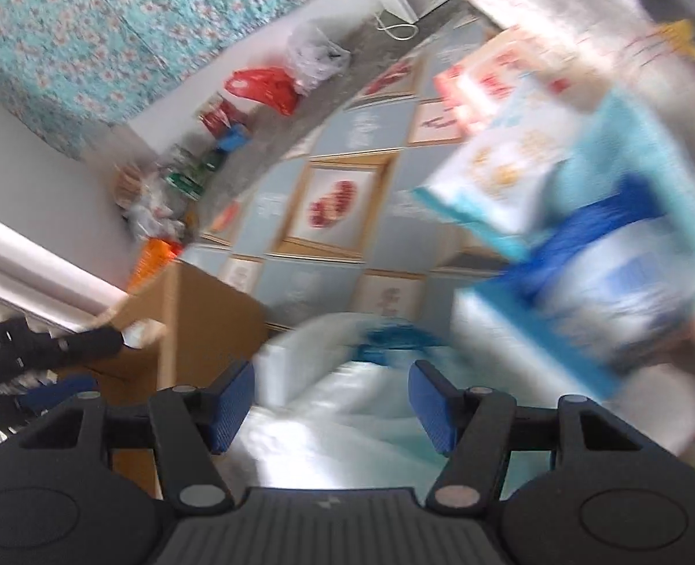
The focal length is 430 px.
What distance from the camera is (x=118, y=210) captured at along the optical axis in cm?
184.4

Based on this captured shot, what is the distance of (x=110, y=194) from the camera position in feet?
6.067

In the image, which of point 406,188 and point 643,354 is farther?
point 406,188

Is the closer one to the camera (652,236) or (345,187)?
(652,236)

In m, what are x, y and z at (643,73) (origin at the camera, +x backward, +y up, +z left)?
(-0.237, 0.152, -0.222)

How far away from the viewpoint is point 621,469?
0.058m

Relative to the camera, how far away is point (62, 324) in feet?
5.028

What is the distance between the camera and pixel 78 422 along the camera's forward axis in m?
0.073

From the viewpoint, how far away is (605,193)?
0.231 meters

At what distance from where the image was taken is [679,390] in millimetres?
168

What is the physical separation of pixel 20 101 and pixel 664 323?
2.236 m

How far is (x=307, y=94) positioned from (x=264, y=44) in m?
0.337

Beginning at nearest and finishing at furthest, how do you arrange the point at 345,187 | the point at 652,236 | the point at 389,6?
the point at 652,236, the point at 345,187, the point at 389,6

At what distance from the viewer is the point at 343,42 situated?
155.3 cm

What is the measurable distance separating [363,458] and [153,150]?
201.8 centimetres

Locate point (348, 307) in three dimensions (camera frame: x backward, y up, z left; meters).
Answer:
(-0.401, -0.024, -0.001)

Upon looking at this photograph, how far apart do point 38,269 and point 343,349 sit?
5.535ft
